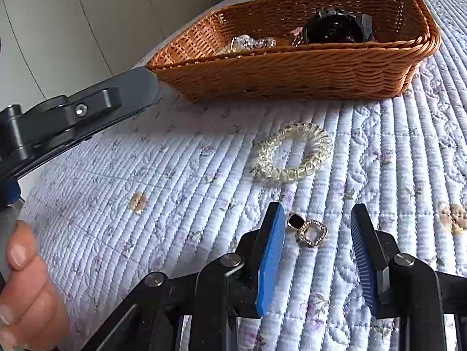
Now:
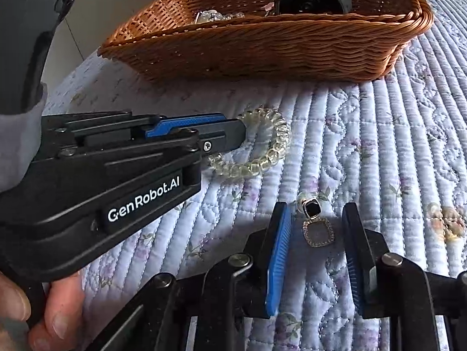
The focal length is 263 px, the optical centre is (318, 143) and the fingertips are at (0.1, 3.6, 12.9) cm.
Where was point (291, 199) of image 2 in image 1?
[321, 199]
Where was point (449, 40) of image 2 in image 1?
[462, 56]
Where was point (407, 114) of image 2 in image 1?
[421, 126]
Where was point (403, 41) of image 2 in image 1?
[415, 63]
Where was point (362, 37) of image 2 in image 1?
[379, 62]
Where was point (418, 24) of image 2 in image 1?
[426, 48]
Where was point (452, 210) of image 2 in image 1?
[459, 207]
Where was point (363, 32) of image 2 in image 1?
[380, 57]
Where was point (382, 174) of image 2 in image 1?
[398, 178]
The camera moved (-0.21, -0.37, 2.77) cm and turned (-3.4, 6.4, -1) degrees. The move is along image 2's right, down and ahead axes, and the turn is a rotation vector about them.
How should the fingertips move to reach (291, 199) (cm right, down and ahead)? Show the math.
Match in image 1: (321, 199)
Lens distortion: small
Without the rotation = (321, 199) rotated by (3.4, -6.4, 1) degrees = (291, 183)
Shift in y = 183 - 199 = -16 px
Pixels from centre = 183 - 143 = 40 px
Depth = (focal length * move down - pixels from centre * move ahead) / shift = (263 * (-0.37) - 40 * 2.77) / (-16) = (-97.31 - 110.8) / (-16) = -208.11 / (-16) = 13.0 cm
Right of the camera = (x - centre x) * depth / focal length = (291 - 318) * 13.0 / 263 = -1.3 cm
Down from the camera = (y - centre y) * depth / focal length = (199 - 143) * 13.0 / 263 = 2.8 cm
From the fingertips = (right, down, depth) - fingertips = (-1.3, 2.8, 13.0) - (0.1, 3.6, 12.9) = (-1.4, -0.8, 0.1) cm
Would the fingertips close on that exact spot? yes
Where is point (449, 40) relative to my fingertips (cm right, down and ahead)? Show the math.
Match in image 1: (462, 56)
Lens distortion: too large to triangulate
Depth by eye ≈ 24.6 cm
Right of the camera ≈ 14.3 cm
Down from the camera ≈ -11.2 cm
From the fingertips = (right, down, depth) - fingertips = (14.3, -11.2, 24.6) - (0.1, 3.6, 12.9) = (14.2, -14.8, 11.7) cm
Would the fingertips close on that exact spot? no
